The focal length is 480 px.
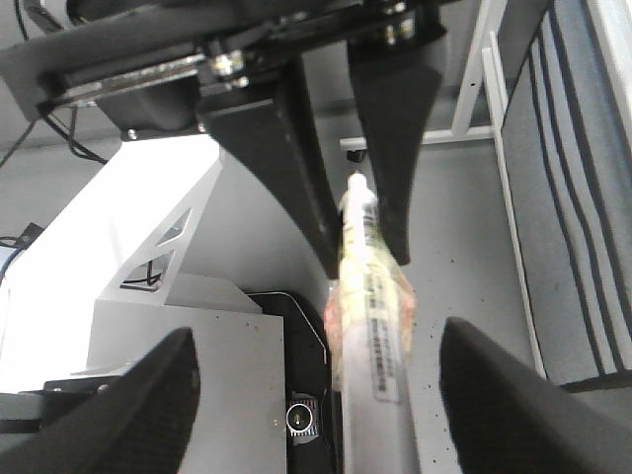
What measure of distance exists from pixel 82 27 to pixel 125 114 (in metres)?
0.360

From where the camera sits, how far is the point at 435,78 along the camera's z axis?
111mm

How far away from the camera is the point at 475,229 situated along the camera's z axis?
115.7cm

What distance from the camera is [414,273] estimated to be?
3.767 ft

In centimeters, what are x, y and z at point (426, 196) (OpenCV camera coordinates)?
(26.6, -7.7, 121.6)

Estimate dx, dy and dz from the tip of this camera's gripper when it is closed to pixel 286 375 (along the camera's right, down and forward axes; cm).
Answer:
(-6.8, 26.8, 85.8)

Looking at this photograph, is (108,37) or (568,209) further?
(568,209)

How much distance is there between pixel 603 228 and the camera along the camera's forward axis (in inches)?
17.24

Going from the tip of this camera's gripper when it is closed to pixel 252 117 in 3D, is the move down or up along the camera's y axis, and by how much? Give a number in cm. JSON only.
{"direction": "up", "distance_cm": 5.8}

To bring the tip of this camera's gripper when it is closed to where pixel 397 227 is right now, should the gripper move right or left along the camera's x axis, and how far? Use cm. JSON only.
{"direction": "right", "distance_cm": 2.2}

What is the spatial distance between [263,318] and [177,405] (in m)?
0.819

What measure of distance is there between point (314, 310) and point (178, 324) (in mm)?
541

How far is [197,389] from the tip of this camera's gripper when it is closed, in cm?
3.0

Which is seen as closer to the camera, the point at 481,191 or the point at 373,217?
the point at 373,217

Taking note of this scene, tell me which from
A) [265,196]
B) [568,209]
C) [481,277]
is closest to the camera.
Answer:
[568,209]

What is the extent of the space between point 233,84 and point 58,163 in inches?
61.04

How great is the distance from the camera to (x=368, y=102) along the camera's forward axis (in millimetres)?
116

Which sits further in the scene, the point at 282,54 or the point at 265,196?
the point at 265,196

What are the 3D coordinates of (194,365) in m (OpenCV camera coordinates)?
(-0.028, 0.031, 0.108)

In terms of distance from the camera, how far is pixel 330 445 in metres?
0.907

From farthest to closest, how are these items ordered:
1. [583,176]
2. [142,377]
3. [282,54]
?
[583,176]
[282,54]
[142,377]

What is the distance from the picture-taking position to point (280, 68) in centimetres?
11.5

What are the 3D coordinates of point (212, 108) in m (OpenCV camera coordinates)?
(-0.025, -0.028, 0.115)

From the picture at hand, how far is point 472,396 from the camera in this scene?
3.73 inches

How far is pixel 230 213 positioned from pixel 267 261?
0.572 feet

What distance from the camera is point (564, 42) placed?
484 mm
